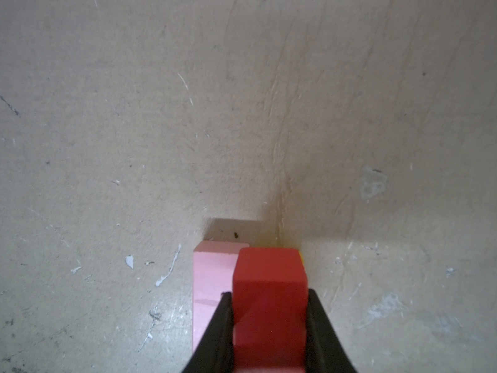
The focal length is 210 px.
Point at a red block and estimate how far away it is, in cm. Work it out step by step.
Pixel: (270, 284)
Edges: (232, 307), (306, 307)
Span in the image = 306 - 232 = 74 px
Physical span: about 2.7 cm
Depth = focal length * physical span / span in the image = 210 * 2.7 / 74 = 7.7 cm
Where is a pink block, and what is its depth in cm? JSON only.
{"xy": [214, 254], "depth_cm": 11.2}
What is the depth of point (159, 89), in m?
0.12
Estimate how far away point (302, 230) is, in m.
0.12
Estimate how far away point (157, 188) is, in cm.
12.6
